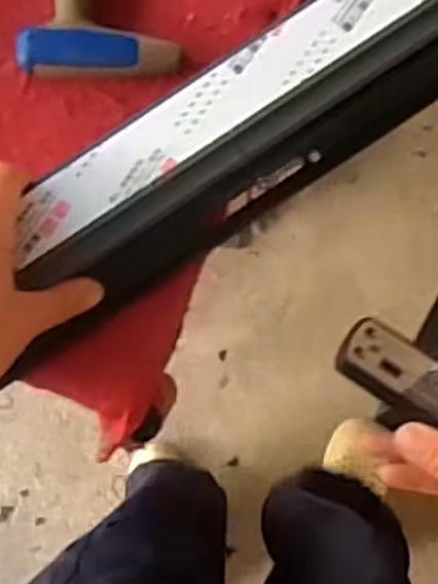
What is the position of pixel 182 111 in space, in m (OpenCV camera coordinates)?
(-0.019, -0.092, 0.426)

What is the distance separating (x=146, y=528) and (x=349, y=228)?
0.78 metres

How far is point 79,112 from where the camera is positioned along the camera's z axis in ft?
1.60

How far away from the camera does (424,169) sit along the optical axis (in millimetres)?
1329

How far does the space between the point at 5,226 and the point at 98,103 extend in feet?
0.42

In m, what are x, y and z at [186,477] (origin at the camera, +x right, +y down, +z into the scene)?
(-0.033, 0.191, 0.817)

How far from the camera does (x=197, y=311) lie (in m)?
1.31

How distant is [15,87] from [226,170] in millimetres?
146

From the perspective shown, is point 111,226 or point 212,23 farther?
point 212,23

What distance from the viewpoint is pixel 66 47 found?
18.62 inches

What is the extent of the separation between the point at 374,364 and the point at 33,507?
39.06 inches

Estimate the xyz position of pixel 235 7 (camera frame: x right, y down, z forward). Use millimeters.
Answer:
(10, -167, 492)

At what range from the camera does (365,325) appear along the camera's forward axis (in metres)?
0.41

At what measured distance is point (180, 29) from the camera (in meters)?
0.49

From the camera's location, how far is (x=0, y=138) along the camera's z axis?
48.7cm

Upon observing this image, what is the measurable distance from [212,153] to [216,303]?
2.953ft

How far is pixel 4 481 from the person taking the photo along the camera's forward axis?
1.28 meters

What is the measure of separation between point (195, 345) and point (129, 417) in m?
0.82

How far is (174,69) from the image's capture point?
19.09 inches
